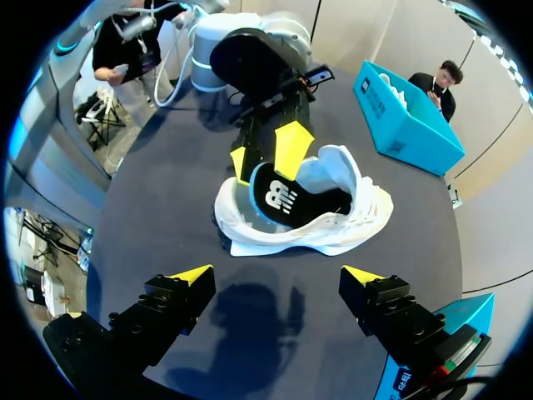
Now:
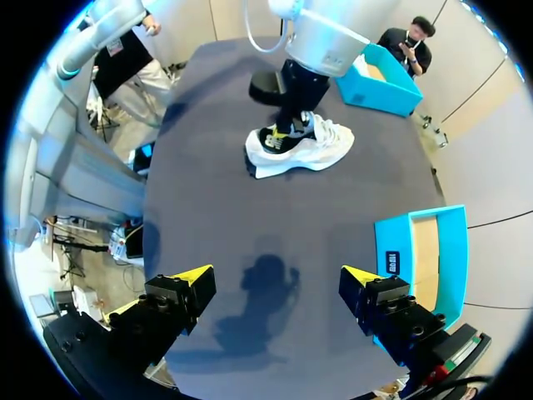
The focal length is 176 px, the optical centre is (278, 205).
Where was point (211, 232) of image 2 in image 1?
hidden
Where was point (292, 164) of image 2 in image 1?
[293, 245]
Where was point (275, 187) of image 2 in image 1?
[259, 274]
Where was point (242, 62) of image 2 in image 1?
hidden
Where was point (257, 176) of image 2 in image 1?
[233, 253]
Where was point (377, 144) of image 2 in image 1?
[413, 215]
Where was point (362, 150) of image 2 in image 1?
[396, 224]
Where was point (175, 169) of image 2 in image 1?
[130, 206]
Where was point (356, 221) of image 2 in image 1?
hidden
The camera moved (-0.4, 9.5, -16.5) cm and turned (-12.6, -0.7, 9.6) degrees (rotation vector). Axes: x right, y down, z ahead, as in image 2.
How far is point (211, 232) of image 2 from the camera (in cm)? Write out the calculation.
Same point in image 1: hidden, so can't triangulate
Depth ≈ 40.0 cm
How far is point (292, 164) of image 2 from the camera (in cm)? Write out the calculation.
Same point in image 1: (293, 245)
Lens distortion: small
Without the rotation = (293, 245) rotated by (12.6, 0.7, -9.6) degrees = (298, 203)
Parallax in y = 203 - 164 = 39 px
Pixels from centre = 203 - 205 = -2 px
Depth = (focal length * move down - pixels from centre * move ahead) / parallax = (176 * 9.5 - (-2) * (-16.5)) / 39 = (1672 - 33) / 39 = 1639 / 39 = 42.0 cm
